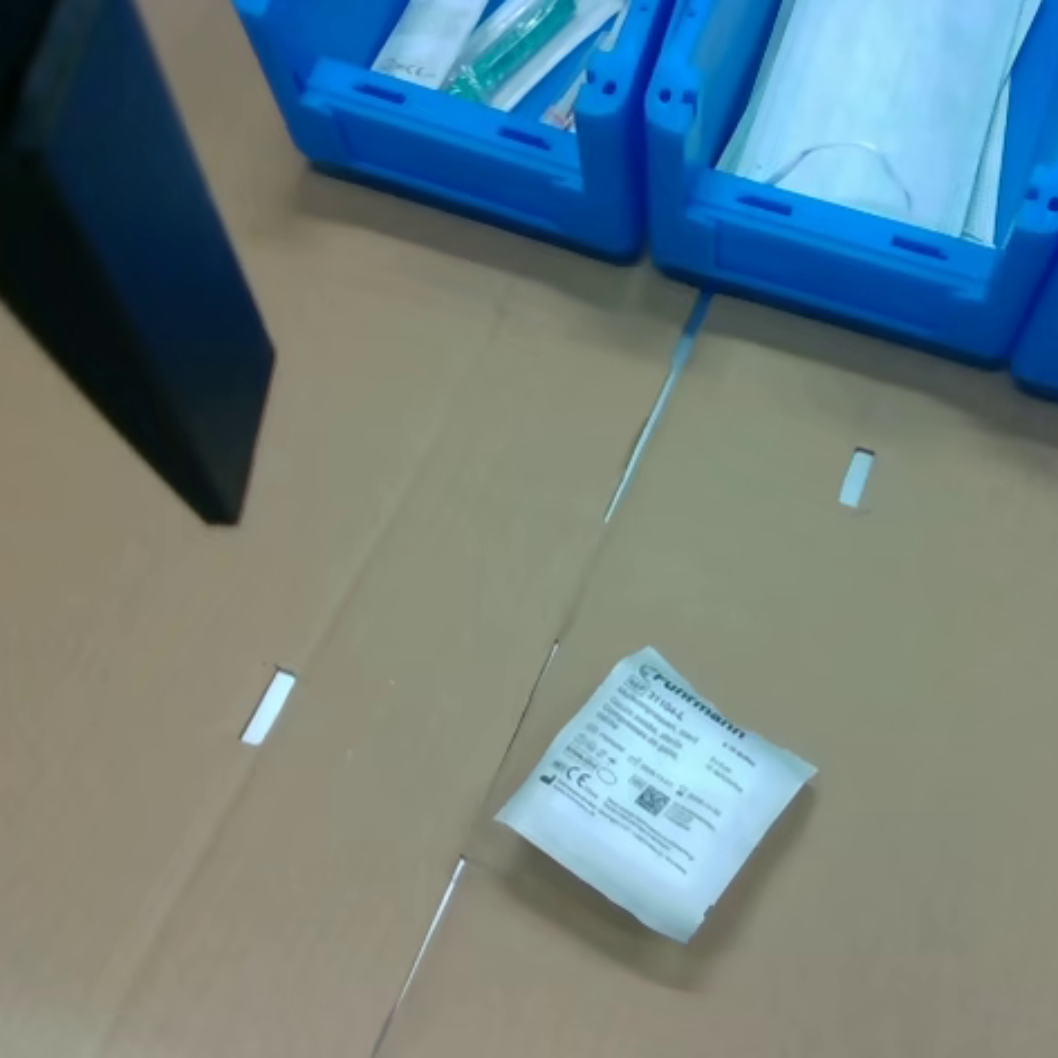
the small white cotton packet @ column 651, row 794 how wide
Use inches. Digits only. -> 2.7
How far off is the small white cotton packet @ column 651, row 794 from whoever took this picture? Use inches. Digits only. -> 16.7
Checking: how far is the bin @ column 521, row 173 from the small white cotton packet @ column 651, row 794? Use inches. Digits only. -> 9.7
